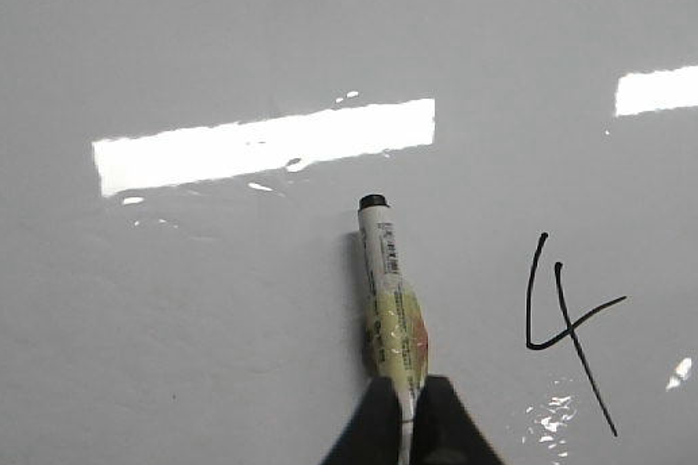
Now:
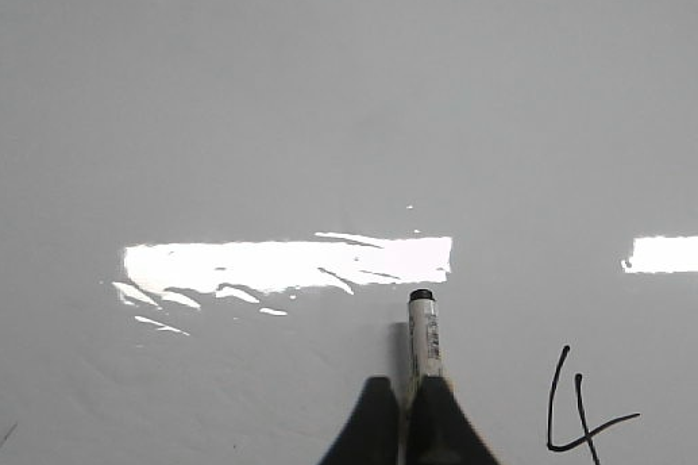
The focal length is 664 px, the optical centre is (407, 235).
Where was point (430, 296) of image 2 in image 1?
[382, 202]
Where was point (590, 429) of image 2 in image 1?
[573, 320]
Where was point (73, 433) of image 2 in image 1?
out of view
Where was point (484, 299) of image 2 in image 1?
[446, 192]
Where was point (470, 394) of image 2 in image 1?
[437, 301]
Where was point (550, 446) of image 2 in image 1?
[529, 345]
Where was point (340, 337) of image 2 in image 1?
[284, 256]
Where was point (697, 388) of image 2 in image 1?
[688, 259]
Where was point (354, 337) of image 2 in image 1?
[300, 254]
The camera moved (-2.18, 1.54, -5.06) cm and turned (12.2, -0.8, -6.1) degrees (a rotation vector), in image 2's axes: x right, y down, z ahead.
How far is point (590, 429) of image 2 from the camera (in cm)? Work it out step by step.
In image 1: (573, 320)
Lens distortion: small
With the camera's turn undone = (573, 320) rotated by (-12.2, 0.8, 6.1) degrees = (574, 490)
Parallax in y = 490 - 429 = 61 px
Pixels from centre = 490 - 235 = 255 px
Depth = (focal length · move down - pixels from centre · move ahead) / parallax = (664 · 1.54 - 255 · (-5.06)) / 61 = (1022.56 - (-1290.3)) / 61 = 2312.86 / 61 = 37.9 cm
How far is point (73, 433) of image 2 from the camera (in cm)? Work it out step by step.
In image 1: out of view, so can't triangulate
Estimated depth ≈ 28.0 cm
